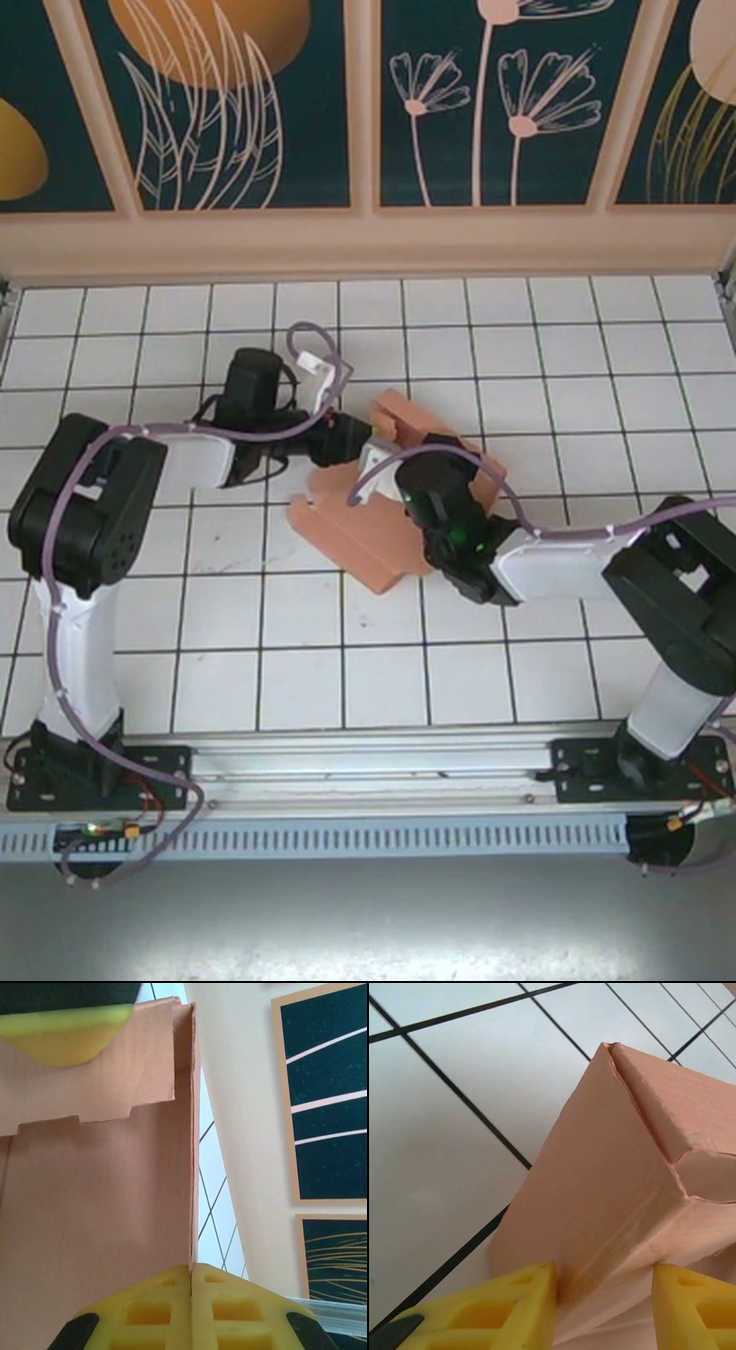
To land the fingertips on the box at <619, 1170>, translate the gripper 0.003 m to the right, 0.038 m up and 0.008 m back.
